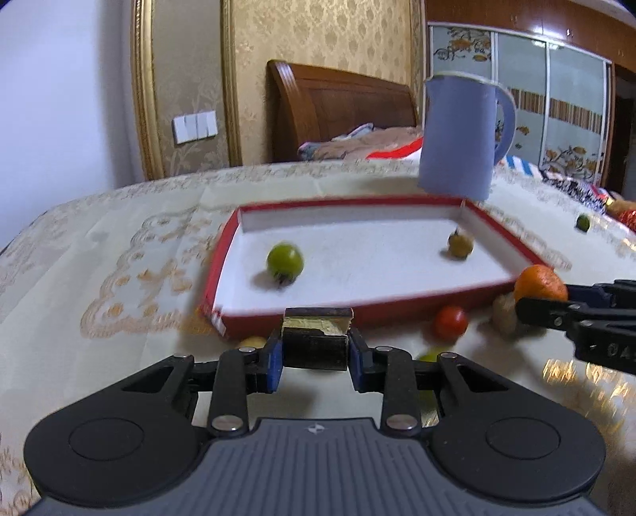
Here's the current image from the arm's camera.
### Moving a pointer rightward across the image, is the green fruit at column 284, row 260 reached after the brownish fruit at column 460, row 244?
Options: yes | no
no

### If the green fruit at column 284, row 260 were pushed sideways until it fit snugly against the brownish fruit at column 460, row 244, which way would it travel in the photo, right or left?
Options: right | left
right

